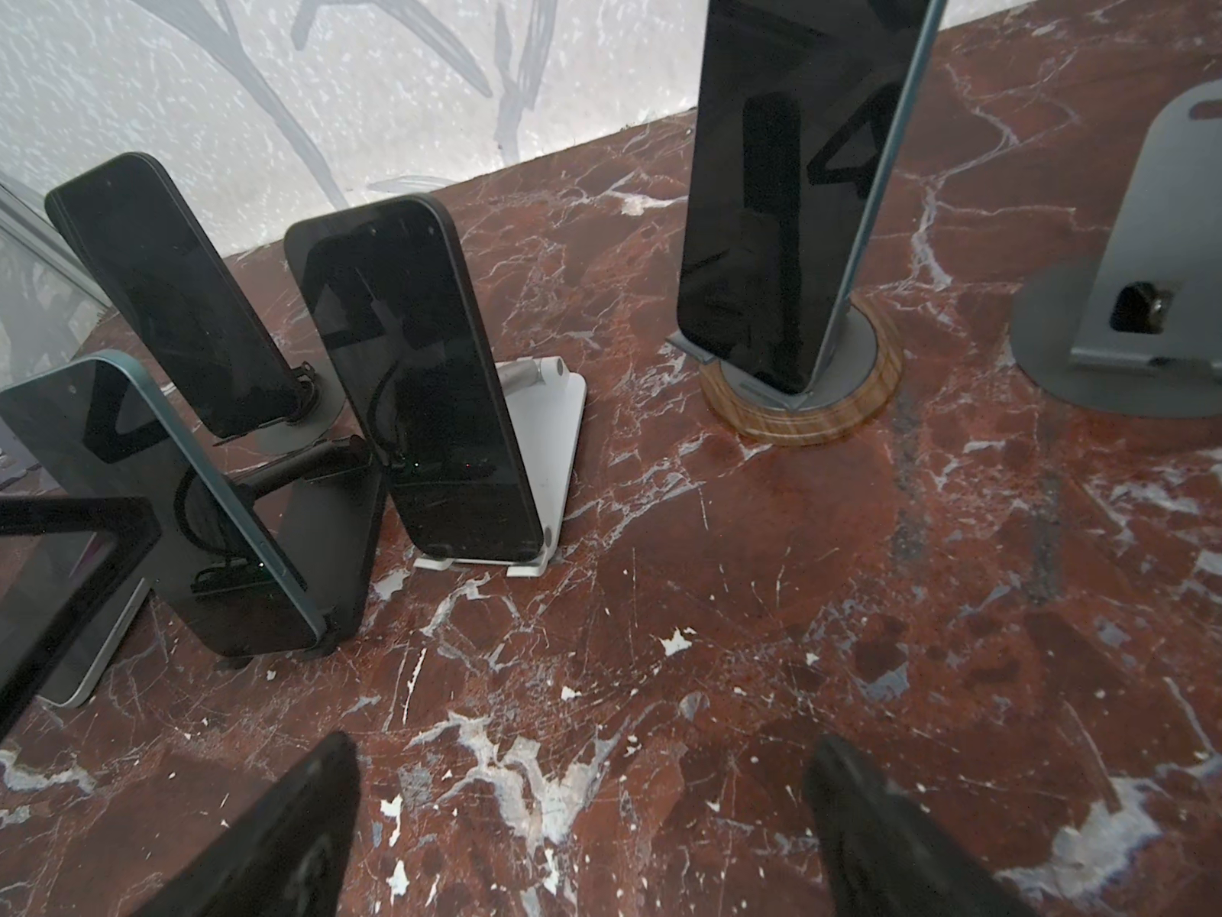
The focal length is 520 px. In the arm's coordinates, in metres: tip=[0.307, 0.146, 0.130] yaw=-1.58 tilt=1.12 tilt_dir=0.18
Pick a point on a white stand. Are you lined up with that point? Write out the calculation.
White stand: pixel (545, 409)
Going straight down, the gripper lands at: (688, 803)
Gap right in the picture ≈ -0.054 m
Gap up in the picture ≈ 0.178 m
Picture right, in the arm's axes = (cos(yaw), sin(yaw)) = (cos(-1.58), sin(-1.58)) = (-0.009, -1.000)
Picture up, in the arm's axes = (-sin(yaw), cos(yaw)) = (1.000, -0.009)
Move = gap right · picture right + gap up · picture up = -0.054 · (-0.009, -1.000) + 0.178 · (1.000, -0.009) = (0.178, 0.052) m
New position = tip + move = (0.307, 0.146) + (0.178, 0.052) = (0.485, 0.198) m
Length of the move = √(0.178² + 0.052²) = 0.185 m
Lined up (within 0.02 m)? 0.185 ≥ 0.02, so no
